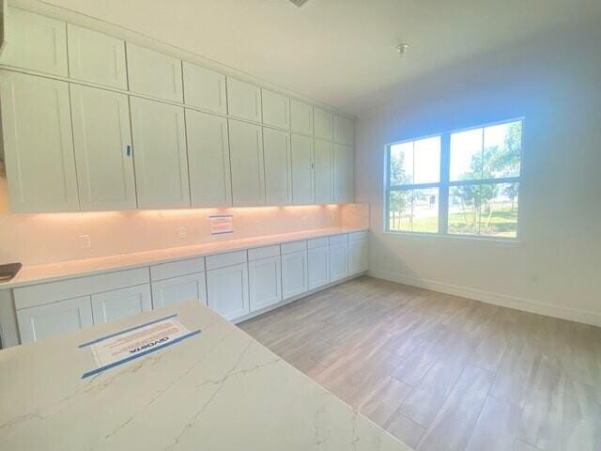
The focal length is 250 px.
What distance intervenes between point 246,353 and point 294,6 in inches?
95.3

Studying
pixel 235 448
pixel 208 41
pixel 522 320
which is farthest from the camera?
pixel 522 320

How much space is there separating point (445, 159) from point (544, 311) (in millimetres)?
2207

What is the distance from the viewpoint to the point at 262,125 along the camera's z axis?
3.28 metres

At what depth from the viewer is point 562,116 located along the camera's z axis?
2723mm

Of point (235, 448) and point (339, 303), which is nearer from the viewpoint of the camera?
point (235, 448)

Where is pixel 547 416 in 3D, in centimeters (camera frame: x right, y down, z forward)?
(156, 120, 159)

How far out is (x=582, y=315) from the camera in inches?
107

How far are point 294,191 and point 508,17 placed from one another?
273 centimetres

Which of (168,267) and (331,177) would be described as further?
(331,177)

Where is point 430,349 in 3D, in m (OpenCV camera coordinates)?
(1.19, 1.14, 2.32)

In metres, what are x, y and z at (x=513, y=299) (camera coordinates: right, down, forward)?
(2.66, 0.92, 3.16)

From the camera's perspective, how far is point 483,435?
4.88 ft

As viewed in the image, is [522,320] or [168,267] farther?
[522,320]

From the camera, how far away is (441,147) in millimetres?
3668

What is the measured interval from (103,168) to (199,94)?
4.01 feet

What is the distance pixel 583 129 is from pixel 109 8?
4.50 metres

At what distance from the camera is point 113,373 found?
0.74m

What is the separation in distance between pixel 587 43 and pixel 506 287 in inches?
106

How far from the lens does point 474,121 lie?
130 inches

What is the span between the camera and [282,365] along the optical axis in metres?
0.77

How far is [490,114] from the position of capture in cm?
317

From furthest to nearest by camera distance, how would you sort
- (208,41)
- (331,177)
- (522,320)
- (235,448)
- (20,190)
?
1. (331,177)
2. (522,320)
3. (208,41)
4. (20,190)
5. (235,448)
